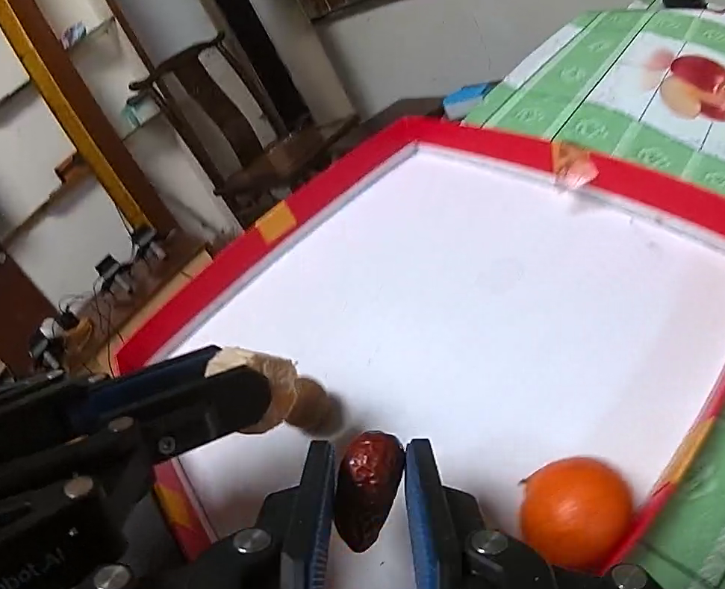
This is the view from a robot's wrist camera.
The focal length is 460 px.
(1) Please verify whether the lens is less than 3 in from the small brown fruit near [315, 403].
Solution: no
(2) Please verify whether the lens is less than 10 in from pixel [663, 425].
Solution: yes
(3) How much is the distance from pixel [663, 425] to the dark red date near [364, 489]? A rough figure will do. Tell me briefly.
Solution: It's about 4 in.
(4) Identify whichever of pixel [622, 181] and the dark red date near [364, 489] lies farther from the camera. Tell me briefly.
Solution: Pixel [622, 181] is farther.
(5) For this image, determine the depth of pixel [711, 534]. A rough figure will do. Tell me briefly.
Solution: Around 4 in.
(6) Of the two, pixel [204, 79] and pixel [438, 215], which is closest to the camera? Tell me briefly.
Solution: The nearer one is pixel [438, 215].
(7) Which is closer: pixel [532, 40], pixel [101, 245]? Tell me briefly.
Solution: Should be pixel [532, 40].
